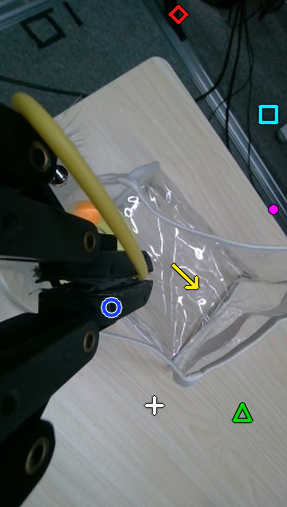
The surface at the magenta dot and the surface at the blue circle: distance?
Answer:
Taking depth into account, the surface at the magenta dot and the surface at the blue circle are 136.0 cm apart.
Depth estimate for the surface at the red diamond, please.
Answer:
The range from the camera to the surface at the red diamond is 111.8 cm.
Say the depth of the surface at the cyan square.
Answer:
The camera sees the surface at the cyan square at a depth of 127.0 cm.
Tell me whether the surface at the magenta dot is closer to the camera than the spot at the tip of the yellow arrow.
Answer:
Nope.
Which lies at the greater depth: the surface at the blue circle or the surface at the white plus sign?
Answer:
Between the surface at the blue circle and the surface at the white plus sign, the greater distance from the camera belongs to the surface at the white plus sign.
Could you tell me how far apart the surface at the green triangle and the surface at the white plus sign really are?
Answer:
Straight-line distance, the surface at the green triangle to the surface at the white plus sign: 16.4 cm.
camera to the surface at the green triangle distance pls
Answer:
Seen from the camera, the surface at the green triangle lies at a depth of 44.5 cm.
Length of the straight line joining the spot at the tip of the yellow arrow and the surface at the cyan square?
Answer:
The 3D distance between the spot at the tip of the yellow arrow and the surface at the cyan square comes to 124.2 cm.
